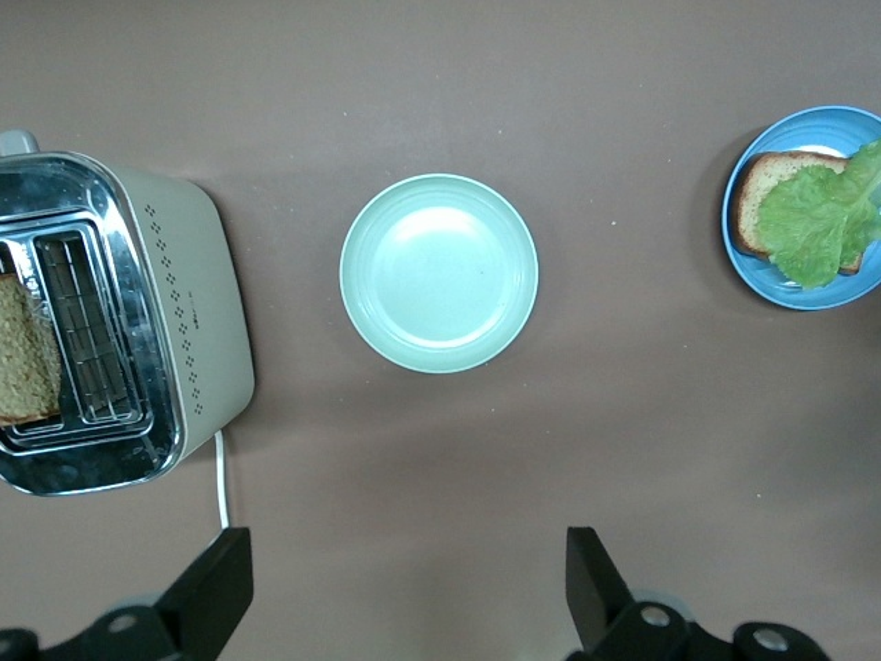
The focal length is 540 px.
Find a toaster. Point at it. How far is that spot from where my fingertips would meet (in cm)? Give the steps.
Where the fingertips would meet: at (411, 538), depth ≈ 16.4 cm
Toaster: at (117, 251), depth ≈ 37.3 cm
Ahead = object depth - fingertip depth = 37.3 - 16.4 = 20.9 cm
Right of the fingertips ≈ -22.0 cm
Down from the fingertips ≈ -12.2 cm
Straight-line distance = √(ahead² + right² + down²) = √(20.9² + (-22.0)² + (-12.2)²) = 32.7 cm
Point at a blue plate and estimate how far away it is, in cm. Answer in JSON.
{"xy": [828, 130], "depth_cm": 53.3}
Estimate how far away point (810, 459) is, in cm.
59.9
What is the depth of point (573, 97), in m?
0.532
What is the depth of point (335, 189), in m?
0.545
